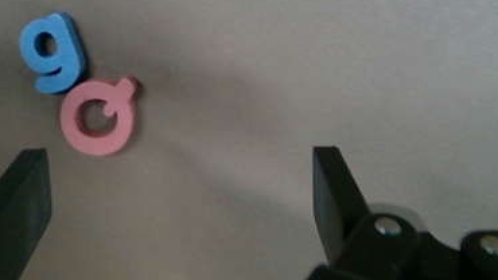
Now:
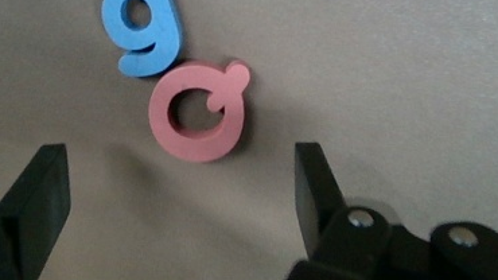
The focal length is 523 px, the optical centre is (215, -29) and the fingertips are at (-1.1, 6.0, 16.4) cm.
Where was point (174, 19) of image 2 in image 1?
[74, 47]
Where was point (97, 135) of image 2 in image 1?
[24, 140]
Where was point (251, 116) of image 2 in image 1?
[140, 115]
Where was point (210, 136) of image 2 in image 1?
[109, 135]
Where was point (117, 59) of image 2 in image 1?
[34, 81]
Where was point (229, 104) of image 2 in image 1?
[120, 109]
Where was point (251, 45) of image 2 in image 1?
[138, 59]
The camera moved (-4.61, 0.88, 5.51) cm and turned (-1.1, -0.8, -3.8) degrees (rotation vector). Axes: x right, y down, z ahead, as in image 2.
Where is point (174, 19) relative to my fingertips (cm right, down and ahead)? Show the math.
In image 1: (74, 47)
Lens distortion: small
Without the rotation = (74, 47) rotated by (1.1, 0.8, 3.8) degrees = (78, 27)
Parallax in x = 78 − 174 = -96 px
Pixels from centre = 78 − 215 = -137 px
Depth = (focal length × move right − pixels from centre × move ahead) / parallax = (523 × (-4.61) − (-137) × 5.51) / (-96) = (-2411.03 − (-754.87)) / (-96) = -1656.16 / (-96) = 17.3 cm
Right of the camera = (x − centre x) × depth / focal length = (174 − 215) × 17.3 / 523 = -1.4 cm
Down from the camera = (y − centre y) × depth / focal length = (19 − (-29)) × 17.3 / 523 = 1.6 cm
From the fingertips = (right, down, depth) − fingertips = (-1.4, 1.6, 17.3) − (-1.1, 6.0, 16.4) = (-0.3, -4.4, 0.9) cm
If I closed now, would that point be between the fingertips? no
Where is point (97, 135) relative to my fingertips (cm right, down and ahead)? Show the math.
In image 1: (24, 140)
Lens distortion: small
Without the rotation = (24, 140) rotated by (1.1, 0.8, 3.8) degrees = (23, 116)
Parallax in x = 23 − 97 = -74 px
Pixels from centre = 23 − 215 = -192 px
Depth = (focal length × move right − pixels from centre × move ahead) / parallax = (523 × (-4.61) − (-192) × 5.51) / (-74) = (-2411.03 − (-1057.92)) / (-74) = -1353.11 / (-74) = 18.3 cm
Right of the camera = (x − centre x) × depth / focal length = (97 − 215) × 18.3 / 523 = -4.1 cm
Down from the camera = (y − centre y) × depth / focal length = (135 − (-29)) × 18.3 / 523 = 5.7 cm
From the fingertips = (right, down, depth) − fingertips = (-4.1, 5.7, 18.3) − (-1.1, 6.0, 16.4) = (-3.0, -0.3, 1.9) cm
If I closed now, would that point be between the fingertips? no
